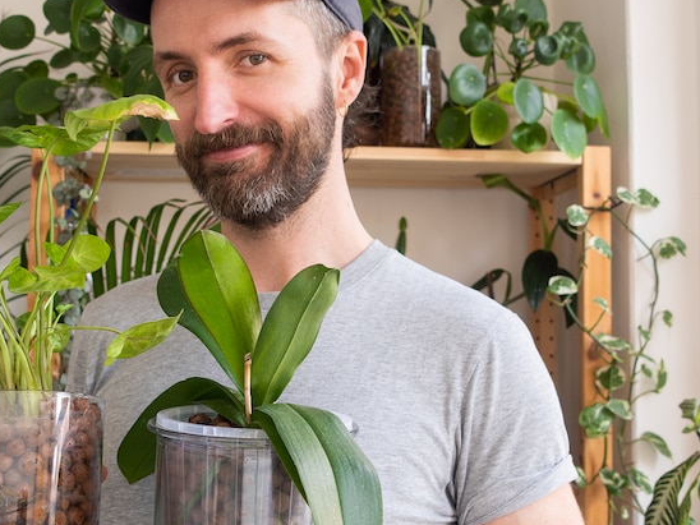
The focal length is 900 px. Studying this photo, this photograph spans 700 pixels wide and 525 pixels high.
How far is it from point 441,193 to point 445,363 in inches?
45.9

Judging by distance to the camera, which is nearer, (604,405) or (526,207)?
(604,405)

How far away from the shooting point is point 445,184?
2009 mm

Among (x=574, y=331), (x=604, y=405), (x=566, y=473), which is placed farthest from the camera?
(x=574, y=331)

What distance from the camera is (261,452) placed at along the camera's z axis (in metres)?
0.59

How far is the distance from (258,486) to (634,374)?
1163 millimetres

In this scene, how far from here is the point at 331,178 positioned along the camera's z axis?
101 centimetres

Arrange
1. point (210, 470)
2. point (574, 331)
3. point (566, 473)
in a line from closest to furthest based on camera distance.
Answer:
1. point (210, 470)
2. point (566, 473)
3. point (574, 331)

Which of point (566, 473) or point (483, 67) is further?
point (483, 67)

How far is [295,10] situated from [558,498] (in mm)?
552

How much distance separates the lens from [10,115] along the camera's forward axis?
177cm

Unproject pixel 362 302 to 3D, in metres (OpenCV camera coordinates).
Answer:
(0.01, 0.04, 0.97)

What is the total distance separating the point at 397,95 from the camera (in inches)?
68.3

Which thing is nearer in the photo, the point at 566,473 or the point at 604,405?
the point at 566,473

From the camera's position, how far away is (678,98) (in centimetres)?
170

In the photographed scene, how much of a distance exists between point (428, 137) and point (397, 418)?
0.95 metres

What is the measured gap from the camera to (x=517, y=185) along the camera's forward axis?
202cm

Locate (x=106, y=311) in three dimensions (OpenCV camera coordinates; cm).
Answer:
(-29, 6, 106)

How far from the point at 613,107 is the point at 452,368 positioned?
1.05 meters

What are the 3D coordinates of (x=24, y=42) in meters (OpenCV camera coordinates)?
(-0.64, -0.44, 1.78)

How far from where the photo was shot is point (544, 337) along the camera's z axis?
1931mm

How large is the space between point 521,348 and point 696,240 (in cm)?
88

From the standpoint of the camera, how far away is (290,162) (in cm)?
91
